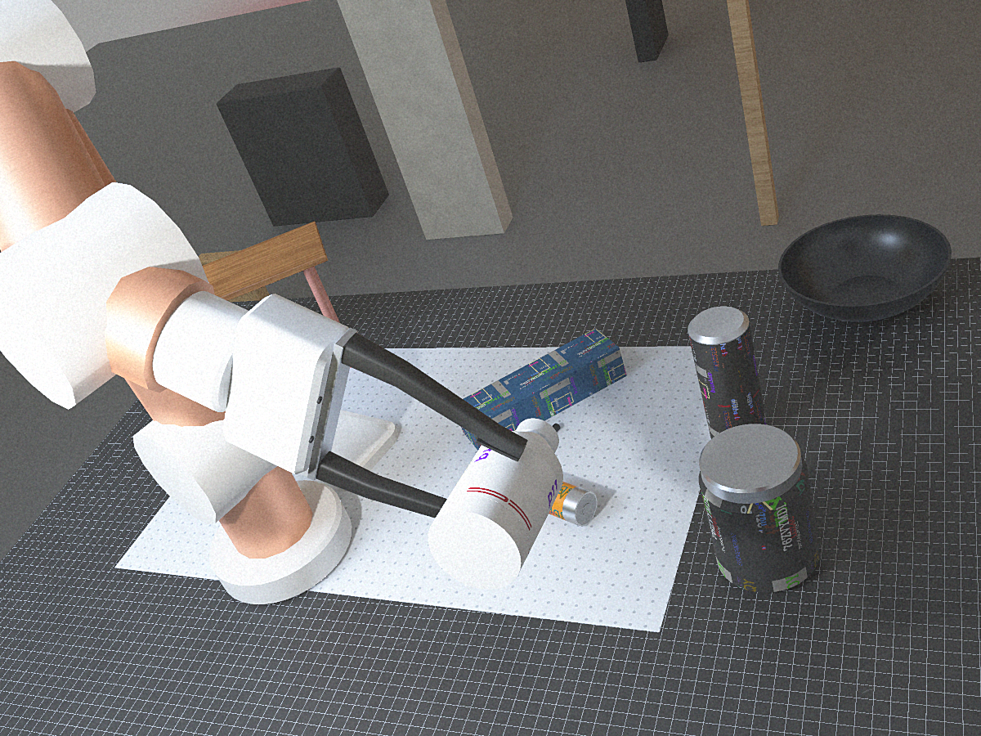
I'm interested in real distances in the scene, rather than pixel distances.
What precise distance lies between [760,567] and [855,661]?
9.5cm

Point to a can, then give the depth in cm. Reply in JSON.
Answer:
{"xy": [726, 369], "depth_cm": 90.0}

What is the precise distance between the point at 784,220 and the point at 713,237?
187 mm

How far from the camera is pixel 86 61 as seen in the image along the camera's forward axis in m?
0.78

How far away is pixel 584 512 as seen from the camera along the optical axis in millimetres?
933

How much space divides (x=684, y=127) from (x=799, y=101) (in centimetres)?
35.6

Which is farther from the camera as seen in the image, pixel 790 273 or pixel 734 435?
pixel 790 273

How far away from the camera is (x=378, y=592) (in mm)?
951

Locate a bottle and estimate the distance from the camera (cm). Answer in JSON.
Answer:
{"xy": [498, 510], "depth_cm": 59.2}

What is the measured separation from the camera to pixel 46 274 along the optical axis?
63.3 cm

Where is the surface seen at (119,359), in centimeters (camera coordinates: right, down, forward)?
(-23.4, -0.5, 65.5)

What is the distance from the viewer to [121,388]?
9.892 ft

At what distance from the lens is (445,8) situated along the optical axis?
276.6cm

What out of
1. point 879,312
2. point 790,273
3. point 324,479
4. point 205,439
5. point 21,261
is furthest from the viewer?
point 790,273

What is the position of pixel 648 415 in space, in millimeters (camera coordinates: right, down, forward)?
(158, 48, 1038)

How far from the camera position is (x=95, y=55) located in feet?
21.00

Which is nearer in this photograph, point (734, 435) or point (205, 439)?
point (734, 435)

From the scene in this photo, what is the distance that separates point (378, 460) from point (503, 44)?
11.935 feet

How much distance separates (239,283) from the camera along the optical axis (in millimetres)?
1180
